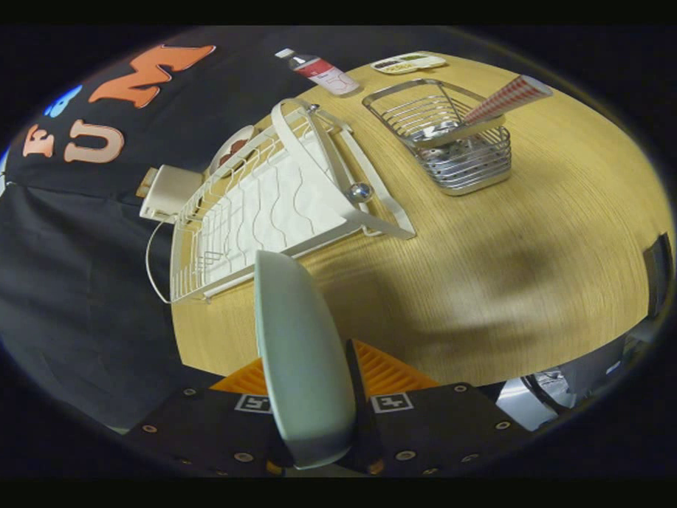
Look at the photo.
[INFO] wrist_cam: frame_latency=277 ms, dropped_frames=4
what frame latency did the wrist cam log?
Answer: The logged frame latency was 277 ms.
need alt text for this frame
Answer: Wide-angle view of a gripper holding a pale green dish near a white dish rack on a wooden table.
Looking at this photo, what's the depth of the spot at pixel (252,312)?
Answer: roughly 304 mm
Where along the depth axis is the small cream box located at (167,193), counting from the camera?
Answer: roughly 435 mm
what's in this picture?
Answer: A gripper holds a pale green dish over a wooden table with a white dish rack, a metal wire basket and a bottle on it.
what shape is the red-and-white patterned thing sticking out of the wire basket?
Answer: It's long and tapered, like a narrow cone.
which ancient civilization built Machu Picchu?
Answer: The Inca
